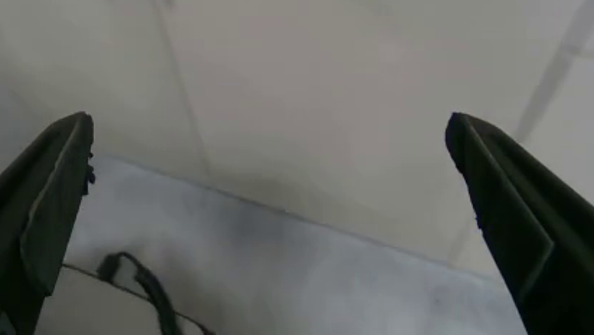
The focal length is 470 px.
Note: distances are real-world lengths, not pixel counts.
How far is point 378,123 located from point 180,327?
1.201 feet

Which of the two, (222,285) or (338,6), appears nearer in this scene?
(338,6)

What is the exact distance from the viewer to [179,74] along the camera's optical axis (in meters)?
0.574

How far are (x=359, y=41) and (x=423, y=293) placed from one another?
48.8 cm

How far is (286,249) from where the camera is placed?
83.5 centimetres

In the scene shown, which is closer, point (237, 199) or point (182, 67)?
point (182, 67)

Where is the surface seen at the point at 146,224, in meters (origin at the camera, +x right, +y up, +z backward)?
(-0.287, -0.109, -0.886)

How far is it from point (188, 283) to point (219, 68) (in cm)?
44.2

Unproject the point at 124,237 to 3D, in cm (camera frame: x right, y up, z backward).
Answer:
(-32.6, -13.4, -87.8)

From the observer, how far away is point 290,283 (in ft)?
2.655

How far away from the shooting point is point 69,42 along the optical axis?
0.601m

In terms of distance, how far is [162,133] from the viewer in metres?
0.729

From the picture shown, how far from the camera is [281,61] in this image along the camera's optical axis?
49.0cm

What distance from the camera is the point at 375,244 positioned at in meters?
0.826

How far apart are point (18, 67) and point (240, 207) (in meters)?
0.453

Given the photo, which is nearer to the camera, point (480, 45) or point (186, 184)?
point (480, 45)

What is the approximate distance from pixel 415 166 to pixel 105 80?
43.7 cm

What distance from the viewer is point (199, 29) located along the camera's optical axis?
1.619 feet

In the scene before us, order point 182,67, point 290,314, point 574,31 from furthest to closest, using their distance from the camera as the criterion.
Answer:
point 290,314
point 182,67
point 574,31

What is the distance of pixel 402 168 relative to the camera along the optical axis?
1.871 ft

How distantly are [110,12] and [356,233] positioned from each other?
0.477m

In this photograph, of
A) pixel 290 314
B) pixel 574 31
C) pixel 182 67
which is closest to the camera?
pixel 574 31

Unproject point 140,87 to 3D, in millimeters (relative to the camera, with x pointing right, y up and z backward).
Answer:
(-217, 111, -635)
